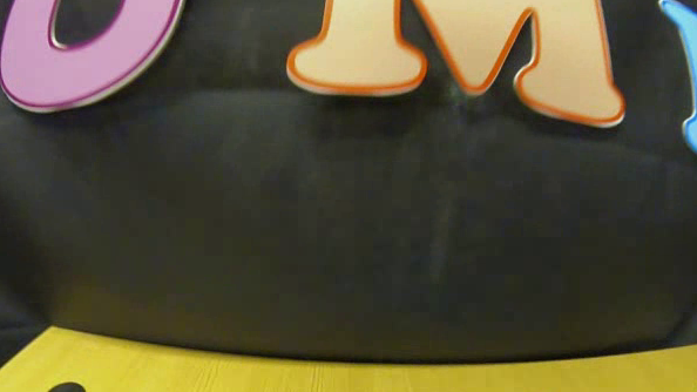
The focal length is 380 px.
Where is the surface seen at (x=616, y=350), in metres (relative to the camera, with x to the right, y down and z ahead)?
(0.381, 0.221, 0.384)

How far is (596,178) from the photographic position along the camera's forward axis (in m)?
0.323

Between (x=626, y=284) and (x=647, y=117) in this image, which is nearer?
(x=647, y=117)

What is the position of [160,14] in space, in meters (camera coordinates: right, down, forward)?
(-0.166, -0.198, 0.273)

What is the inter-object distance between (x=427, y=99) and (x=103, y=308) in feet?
1.426

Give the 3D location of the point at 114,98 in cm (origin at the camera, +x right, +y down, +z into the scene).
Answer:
(-21.5, -11.7, 29.2)

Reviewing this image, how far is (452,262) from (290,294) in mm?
164

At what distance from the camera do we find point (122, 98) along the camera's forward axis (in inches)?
11.58

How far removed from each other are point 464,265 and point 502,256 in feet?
0.136

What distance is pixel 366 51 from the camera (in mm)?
295

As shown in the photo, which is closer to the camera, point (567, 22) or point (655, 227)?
point (567, 22)

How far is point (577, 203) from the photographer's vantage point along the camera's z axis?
0.330 metres

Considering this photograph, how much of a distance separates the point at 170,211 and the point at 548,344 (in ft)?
1.498

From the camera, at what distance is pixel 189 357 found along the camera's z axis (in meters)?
0.368

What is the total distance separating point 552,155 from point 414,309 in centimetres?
22.4

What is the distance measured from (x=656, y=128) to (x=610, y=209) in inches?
4.99

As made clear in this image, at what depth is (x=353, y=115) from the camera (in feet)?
1.017

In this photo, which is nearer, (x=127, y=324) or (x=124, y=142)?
(x=124, y=142)

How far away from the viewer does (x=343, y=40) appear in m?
0.292

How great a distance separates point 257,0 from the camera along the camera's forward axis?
28.2 cm

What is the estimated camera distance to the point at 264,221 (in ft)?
1.098
